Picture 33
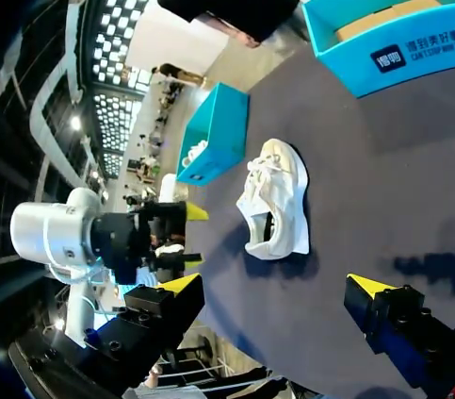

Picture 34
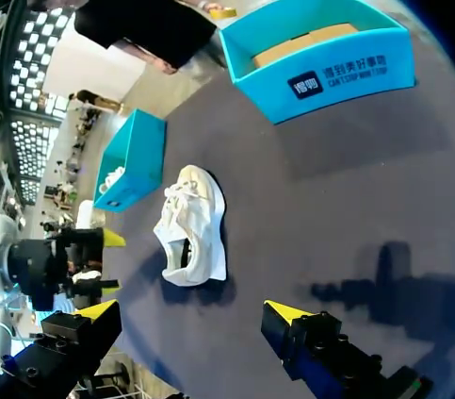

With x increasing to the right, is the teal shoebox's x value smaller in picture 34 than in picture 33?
Yes.
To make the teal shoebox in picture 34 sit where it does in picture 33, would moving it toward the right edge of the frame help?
Yes.
